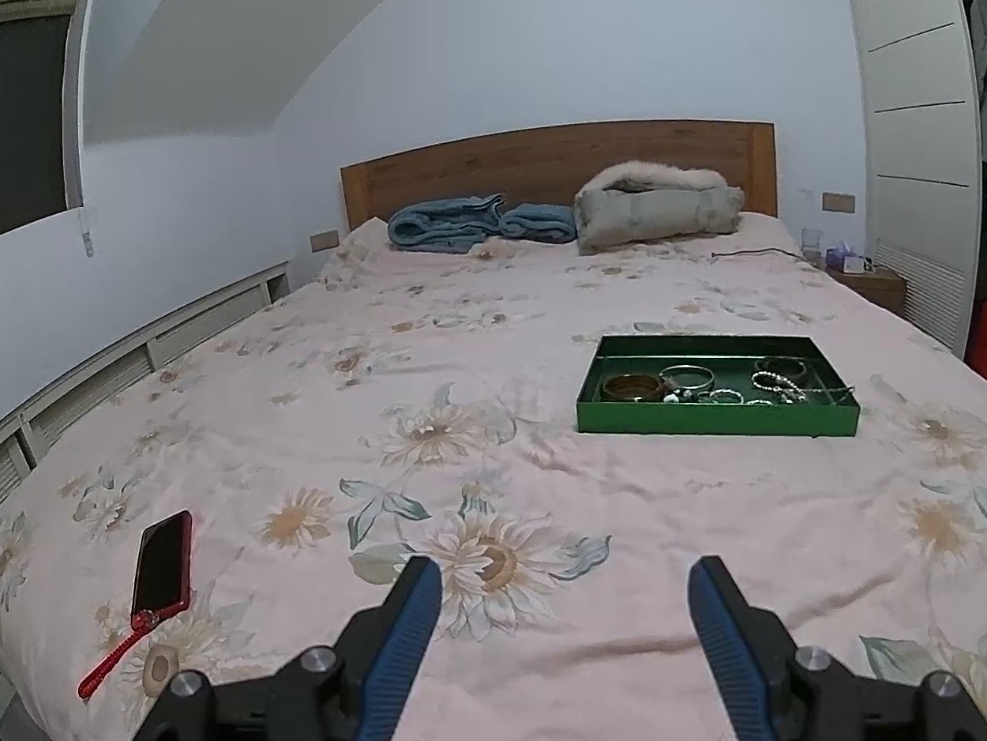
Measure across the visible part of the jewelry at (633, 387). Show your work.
Physical size ≈ 7.8 cm
Edges: (600, 387), (664, 387)
Apparent size = 664 - 600 = 64 px
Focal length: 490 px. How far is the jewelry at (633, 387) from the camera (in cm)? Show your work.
Distance = focal length × physical size / apparent size = 490 × 7.8 / 64 = 59.7 cm
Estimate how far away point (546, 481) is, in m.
0.43
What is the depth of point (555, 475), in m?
0.44
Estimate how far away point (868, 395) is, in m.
0.51
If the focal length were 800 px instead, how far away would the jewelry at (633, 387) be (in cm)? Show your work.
Distance = focal length × physical size / apparent size = 800 × 7.8 / 64 = 97.5 cm
